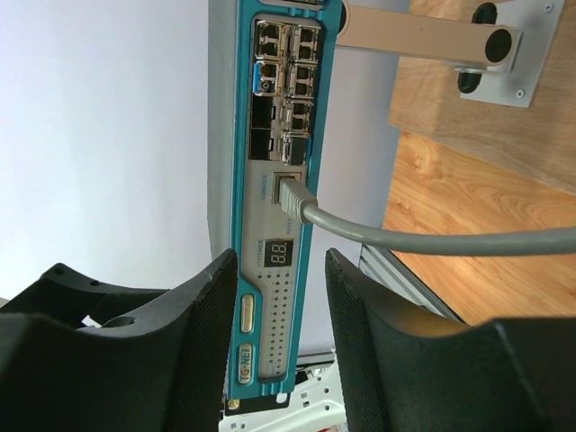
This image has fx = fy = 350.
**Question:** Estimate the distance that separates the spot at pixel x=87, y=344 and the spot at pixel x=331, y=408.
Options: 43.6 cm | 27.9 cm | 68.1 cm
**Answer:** 43.6 cm

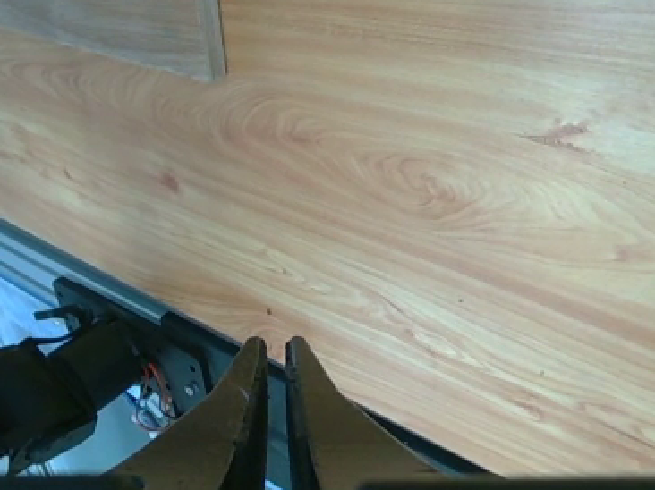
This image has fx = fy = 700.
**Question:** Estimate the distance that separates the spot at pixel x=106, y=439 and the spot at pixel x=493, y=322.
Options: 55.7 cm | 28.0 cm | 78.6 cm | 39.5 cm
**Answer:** 55.7 cm

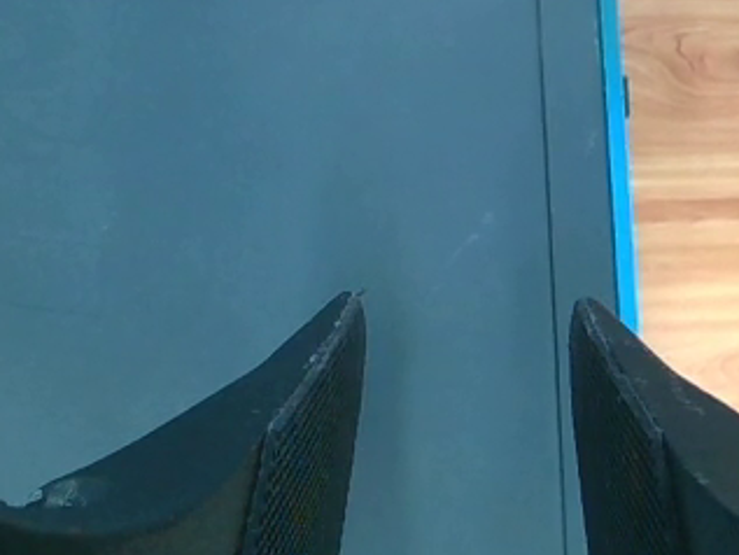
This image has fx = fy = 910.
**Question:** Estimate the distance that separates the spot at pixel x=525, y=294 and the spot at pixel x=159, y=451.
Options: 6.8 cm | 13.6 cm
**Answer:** 13.6 cm

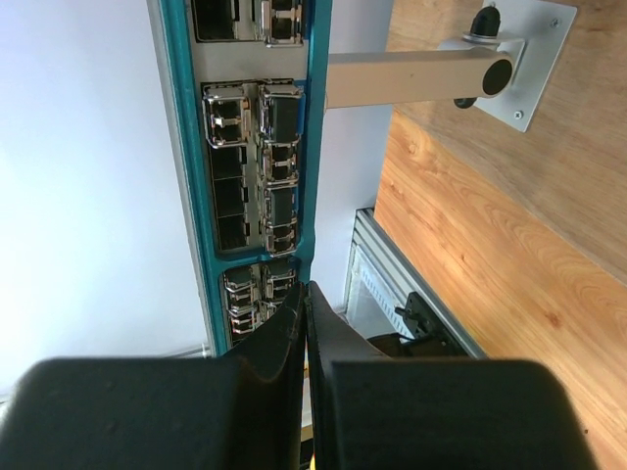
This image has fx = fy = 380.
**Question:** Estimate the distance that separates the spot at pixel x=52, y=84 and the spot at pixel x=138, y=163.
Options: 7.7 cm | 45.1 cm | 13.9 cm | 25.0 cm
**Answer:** 13.9 cm

